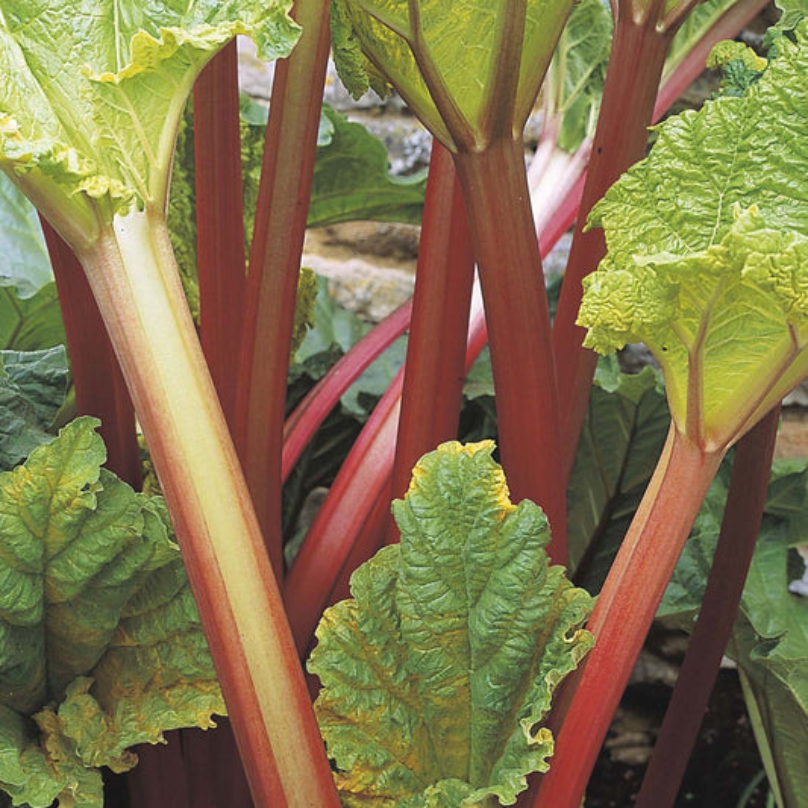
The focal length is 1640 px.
the green-tinged stalk at (604, 169) depth from viewpoint:
71.9 cm.
the crinkled leaf at (613, 469) depth from viewpoint:
95.5 cm.
the rhubarb leaf at (449, 645) depth from viewpoint:
64.7 cm.
the pink rhubarb stalk at (435, 325) depth from viewpoint:
72.9 cm.
the point at (523, 619) depth from viewpoint:
63.4 cm.
the broad green leaf blade at (329, 197) depth from viewpoint:
105.0 cm.
the point at (94, 11)/the point at (779, 548) farther from lens:
The point at (779, 548).
